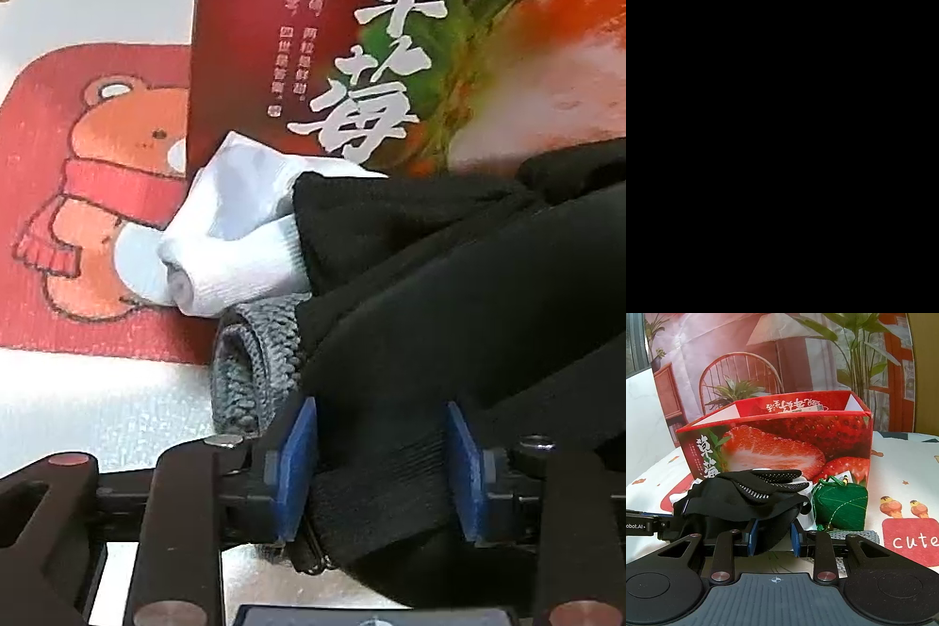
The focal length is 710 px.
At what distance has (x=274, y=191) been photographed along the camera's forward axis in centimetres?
20.7

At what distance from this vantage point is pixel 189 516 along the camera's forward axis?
3.28 inches

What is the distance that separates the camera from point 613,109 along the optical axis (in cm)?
22.2

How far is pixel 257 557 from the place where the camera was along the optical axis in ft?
0.532

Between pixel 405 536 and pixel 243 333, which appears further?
pixel 243 333

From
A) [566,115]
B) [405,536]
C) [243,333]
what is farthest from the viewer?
[566,115]

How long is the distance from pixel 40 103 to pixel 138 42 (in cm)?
6.5

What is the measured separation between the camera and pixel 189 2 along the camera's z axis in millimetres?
346

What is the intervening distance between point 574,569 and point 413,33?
0.172 metres

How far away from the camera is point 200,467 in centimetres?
9.6

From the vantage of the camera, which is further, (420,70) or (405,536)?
(420,70)

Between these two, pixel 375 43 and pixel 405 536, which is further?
pixel 375 43

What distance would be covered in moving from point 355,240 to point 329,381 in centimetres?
5.3

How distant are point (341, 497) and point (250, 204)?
0.329 ft

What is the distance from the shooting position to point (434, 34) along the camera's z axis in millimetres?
199

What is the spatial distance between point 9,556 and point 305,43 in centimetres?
17.2

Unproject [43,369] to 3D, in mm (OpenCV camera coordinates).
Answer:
(-79, 17, 194)

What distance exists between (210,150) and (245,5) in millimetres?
56

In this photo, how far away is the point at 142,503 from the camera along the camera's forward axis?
9.4 cm

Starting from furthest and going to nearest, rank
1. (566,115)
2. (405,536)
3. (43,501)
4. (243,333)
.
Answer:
(566,115)
(243,333)
(405,536)
(43,501)

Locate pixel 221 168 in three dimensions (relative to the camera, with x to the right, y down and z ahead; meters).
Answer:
(-0.030, -0.046, 0.220)

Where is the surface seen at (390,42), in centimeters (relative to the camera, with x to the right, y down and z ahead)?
(2.3, -8.2, 20.1)

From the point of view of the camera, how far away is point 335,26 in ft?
0.645
